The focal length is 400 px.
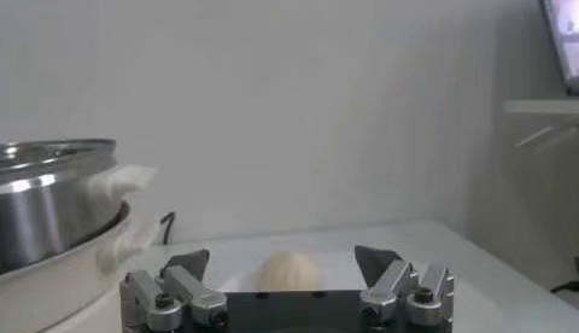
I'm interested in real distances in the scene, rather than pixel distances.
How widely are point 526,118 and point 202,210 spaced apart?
2.148 ft

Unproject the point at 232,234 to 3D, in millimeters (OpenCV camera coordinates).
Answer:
(-107, 127, 738)

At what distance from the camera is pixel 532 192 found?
0.84m

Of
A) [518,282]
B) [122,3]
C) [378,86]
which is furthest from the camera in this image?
[378,86]

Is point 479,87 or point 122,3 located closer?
point 122,3

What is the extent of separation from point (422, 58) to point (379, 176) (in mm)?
231

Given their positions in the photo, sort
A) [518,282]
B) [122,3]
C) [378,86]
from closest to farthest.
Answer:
[518,282] → [122,3] → [378,86]

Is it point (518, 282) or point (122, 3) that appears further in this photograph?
point (122, 3)

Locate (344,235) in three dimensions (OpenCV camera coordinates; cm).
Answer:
(9.9, 12.6, 72.7)

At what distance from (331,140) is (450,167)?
25.0 centimetres

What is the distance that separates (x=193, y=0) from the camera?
646 mm

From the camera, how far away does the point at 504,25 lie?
2.499ft

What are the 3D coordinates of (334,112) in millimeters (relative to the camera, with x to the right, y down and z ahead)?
(81, -97, 728)

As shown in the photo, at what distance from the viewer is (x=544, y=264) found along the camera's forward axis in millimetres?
878

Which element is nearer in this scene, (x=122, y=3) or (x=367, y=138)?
(x=122, y=3)

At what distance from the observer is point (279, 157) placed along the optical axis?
724 millimetres

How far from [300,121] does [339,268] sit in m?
0.27

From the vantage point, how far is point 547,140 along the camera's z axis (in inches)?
32.44

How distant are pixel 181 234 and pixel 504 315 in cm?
51.7

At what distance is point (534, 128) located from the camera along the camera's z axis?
81.2 cm

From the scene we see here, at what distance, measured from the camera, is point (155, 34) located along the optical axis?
0.65 meters

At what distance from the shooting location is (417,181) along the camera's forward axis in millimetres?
784

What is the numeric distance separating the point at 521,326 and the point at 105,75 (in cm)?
67.6
